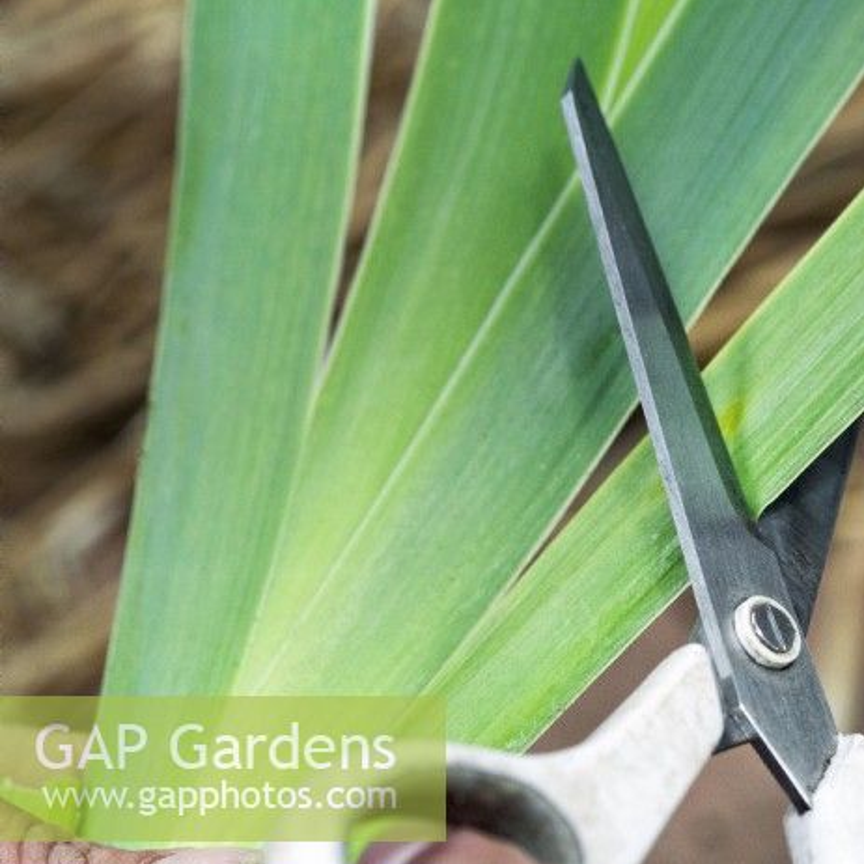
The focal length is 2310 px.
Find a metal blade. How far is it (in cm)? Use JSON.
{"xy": [704, 484], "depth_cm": 32.1}
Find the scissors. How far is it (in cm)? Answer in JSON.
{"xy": [668, 706], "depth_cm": 29.1}
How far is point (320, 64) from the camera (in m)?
0.383
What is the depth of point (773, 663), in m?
0.309
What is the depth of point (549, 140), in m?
0.368
